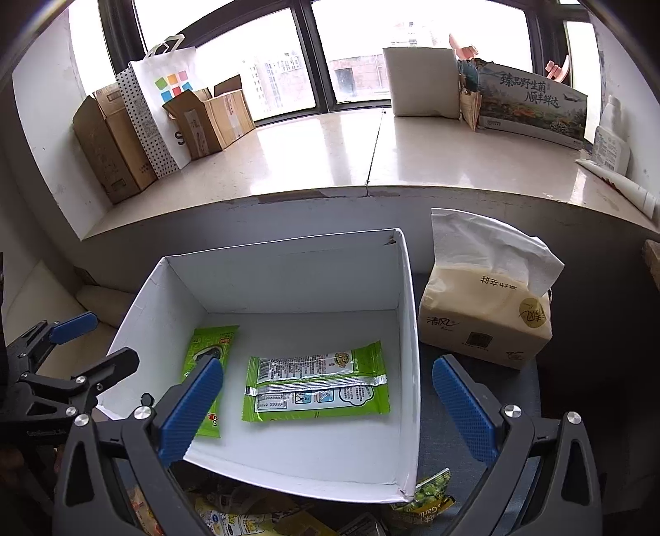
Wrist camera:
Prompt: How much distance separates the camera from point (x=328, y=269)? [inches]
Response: 10.1

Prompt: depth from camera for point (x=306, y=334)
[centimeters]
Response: 30.2

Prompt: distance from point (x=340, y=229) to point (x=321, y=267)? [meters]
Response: 0.081

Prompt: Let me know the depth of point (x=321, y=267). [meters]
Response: 0.258

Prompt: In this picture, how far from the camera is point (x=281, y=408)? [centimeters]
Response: 23.2

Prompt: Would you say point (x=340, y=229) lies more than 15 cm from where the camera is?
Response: yep

